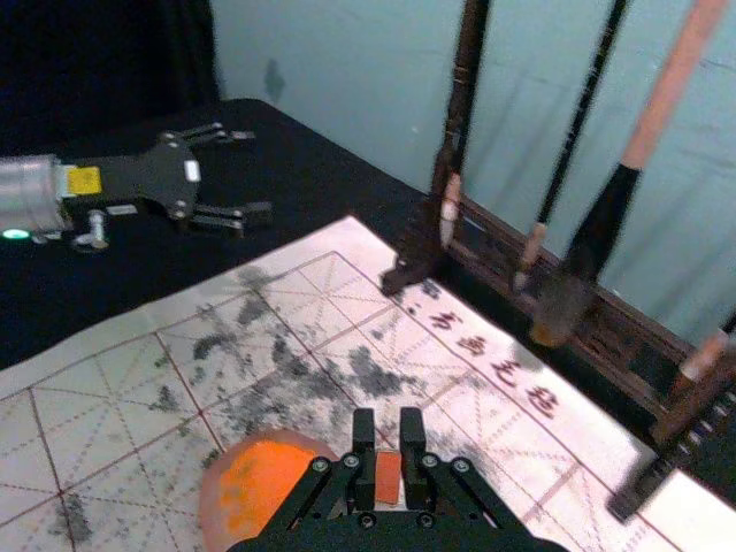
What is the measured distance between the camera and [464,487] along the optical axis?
137 mm

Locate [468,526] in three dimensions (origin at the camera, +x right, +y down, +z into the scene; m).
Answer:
(0.024, 0.059, 0.106)

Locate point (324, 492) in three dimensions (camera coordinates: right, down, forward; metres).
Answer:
(-0.012, 0.064, 0.132)

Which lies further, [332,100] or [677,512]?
[332,100]

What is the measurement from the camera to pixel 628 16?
0.335 metres

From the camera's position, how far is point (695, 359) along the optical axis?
249 millimetres

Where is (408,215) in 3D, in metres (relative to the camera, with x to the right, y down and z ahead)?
(0.052, -0.073, 0.543)

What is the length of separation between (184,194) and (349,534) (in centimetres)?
29.8

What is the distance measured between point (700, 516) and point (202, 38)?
98.8cm

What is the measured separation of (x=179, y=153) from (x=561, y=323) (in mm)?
312

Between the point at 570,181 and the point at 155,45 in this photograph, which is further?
the point at 155,45

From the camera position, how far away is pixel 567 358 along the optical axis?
0.385 m

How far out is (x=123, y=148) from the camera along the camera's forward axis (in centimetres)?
66.3

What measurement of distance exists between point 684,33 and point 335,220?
383mm

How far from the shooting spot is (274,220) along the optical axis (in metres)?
0.534

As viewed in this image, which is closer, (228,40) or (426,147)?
(426,147)

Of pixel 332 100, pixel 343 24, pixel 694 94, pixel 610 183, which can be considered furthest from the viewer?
pixel 332 100

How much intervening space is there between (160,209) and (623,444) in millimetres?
385

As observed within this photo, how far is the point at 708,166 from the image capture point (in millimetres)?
332

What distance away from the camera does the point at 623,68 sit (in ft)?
1.149

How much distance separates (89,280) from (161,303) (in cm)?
8.6

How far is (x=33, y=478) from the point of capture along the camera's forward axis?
0.303m

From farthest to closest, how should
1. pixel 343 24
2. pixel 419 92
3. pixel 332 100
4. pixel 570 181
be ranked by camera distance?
pixel 332 100
pixel 343 24
pixel 419 92
pixel 570 181
